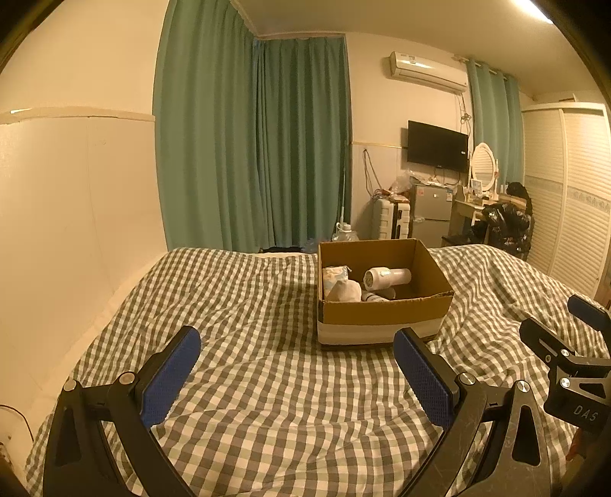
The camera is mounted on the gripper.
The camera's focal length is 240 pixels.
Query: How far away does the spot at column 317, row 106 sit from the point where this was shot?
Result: ~191.6 cm
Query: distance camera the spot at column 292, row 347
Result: ~34.4 cm
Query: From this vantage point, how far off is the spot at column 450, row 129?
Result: ~176.2 cm
